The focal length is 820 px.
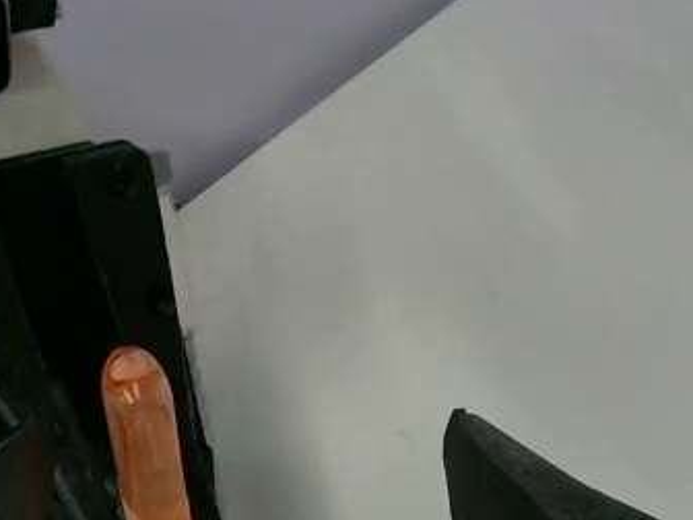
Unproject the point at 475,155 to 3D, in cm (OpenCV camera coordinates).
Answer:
(8.6, -6.9, 57.0)

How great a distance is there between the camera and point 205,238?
0.695 metres

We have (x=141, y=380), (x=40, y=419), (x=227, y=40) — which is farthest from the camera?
(x=227, y=40)

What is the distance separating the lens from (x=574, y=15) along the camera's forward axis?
59.5 centimetres

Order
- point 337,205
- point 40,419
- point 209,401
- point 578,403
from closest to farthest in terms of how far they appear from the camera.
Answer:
point 40,419 < point 578,403 < point 209,401 < point 337,205

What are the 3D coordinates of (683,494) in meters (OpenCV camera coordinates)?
(0.152, 0.106, 0.373)

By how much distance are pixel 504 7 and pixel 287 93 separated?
19.7 centimetres

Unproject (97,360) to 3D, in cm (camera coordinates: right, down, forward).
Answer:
(-6.3, 2.5, 20.2)

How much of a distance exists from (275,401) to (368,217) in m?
0.149

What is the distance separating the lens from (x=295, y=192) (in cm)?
65.8

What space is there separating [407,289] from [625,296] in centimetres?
14.0

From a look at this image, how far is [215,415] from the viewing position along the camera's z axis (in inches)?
22.28

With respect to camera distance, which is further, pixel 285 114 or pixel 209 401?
pixel 285 114

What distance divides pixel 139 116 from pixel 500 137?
12.60 inches

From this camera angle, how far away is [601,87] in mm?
542

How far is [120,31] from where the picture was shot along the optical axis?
2.158 feet

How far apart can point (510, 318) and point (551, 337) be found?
0.030 meters

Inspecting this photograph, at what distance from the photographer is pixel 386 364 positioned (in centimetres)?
50.9

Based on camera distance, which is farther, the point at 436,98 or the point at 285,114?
the point at 285,114

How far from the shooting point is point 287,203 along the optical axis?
2.157 ft

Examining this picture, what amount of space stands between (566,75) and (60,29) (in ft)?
1.259

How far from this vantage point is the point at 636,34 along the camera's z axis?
552 mm

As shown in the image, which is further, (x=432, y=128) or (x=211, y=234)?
(x=211, y=234)
